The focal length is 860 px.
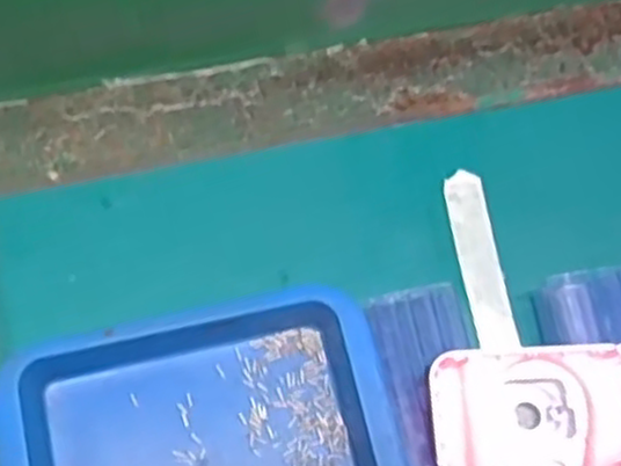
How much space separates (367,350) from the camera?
1.179 ft

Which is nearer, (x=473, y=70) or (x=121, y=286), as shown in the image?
(x=121, y=286)

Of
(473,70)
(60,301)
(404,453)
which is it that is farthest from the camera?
(473,70)

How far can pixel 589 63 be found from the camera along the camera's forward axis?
0.449 metres

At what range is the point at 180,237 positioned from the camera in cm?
40.4

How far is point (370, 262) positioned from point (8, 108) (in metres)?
0.192

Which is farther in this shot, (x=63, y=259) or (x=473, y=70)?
(x=473, y=70)

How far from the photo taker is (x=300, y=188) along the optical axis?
41.4 centimetres

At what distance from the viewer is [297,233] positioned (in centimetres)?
40.5

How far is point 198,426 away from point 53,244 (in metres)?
0.110

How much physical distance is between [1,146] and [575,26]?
0.294m

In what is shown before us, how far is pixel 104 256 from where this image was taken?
0.396 m

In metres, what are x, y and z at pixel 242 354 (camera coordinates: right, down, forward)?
(-0.030, 0.054, 0.377)

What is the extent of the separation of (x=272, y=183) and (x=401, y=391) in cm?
11.9

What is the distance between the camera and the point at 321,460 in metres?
0.360

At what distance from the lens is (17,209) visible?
0.399m

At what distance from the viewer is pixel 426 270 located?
0.400 meters

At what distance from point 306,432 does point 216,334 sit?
0.195 ft

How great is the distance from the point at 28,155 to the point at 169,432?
15.2cm

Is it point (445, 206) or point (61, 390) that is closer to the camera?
point (61, 390)

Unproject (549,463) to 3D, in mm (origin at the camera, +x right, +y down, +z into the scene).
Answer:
(102, 98, 364)

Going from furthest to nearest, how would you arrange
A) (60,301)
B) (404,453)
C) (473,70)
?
1. (473,70)
2. (60,301)
3. (404,453)

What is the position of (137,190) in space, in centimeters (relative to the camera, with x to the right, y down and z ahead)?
(-8.3, -2.0, 40.9)
